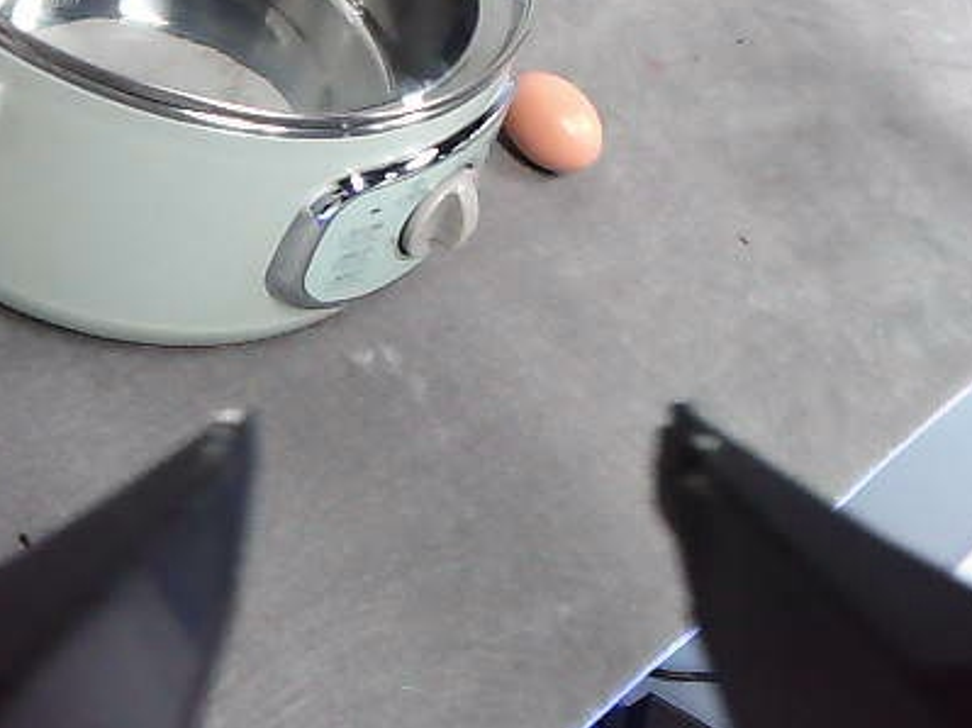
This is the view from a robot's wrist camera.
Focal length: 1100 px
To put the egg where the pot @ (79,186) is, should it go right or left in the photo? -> Left
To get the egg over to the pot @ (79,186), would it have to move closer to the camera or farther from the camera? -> Closer
